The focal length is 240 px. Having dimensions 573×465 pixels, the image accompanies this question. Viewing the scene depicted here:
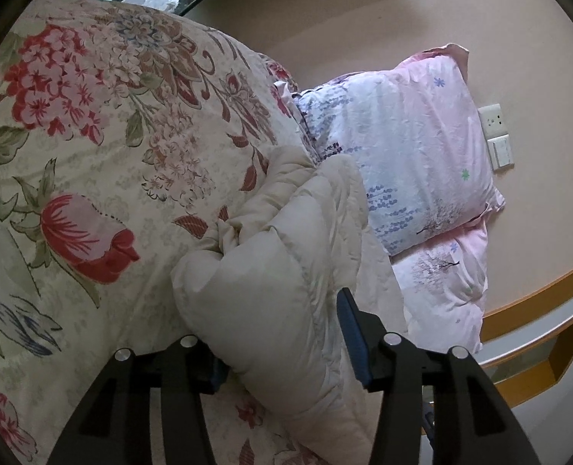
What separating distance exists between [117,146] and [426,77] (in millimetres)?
503

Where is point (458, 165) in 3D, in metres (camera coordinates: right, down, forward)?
(0.344, -0.138, 0.364)

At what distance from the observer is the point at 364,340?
0.078 m

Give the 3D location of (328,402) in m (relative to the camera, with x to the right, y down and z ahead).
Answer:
(0.020, 0.086, 0.094)

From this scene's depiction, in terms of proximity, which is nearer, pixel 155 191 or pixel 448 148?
pixel 155 191

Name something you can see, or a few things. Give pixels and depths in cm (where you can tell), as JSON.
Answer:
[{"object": "wooden ledge", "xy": [542, 305]}, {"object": "floral bedspread", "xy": [84, 141]}, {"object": "cream quilted puffer coat", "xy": [263, 286], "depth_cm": 8.0}]

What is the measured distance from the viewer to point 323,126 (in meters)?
0.384

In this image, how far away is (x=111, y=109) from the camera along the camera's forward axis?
80mm

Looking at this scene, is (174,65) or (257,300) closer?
(257,300)

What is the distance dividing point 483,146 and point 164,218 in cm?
57.0

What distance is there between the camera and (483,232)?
1.376ft

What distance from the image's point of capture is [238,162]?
182 millimetres

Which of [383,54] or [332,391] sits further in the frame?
[383,54]

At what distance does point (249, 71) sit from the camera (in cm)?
25.5

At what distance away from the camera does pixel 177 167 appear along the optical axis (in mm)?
121

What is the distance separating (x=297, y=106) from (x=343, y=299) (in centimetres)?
37.4

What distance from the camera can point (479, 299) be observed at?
0.480 m

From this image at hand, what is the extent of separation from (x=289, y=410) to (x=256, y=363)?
43 millimetres
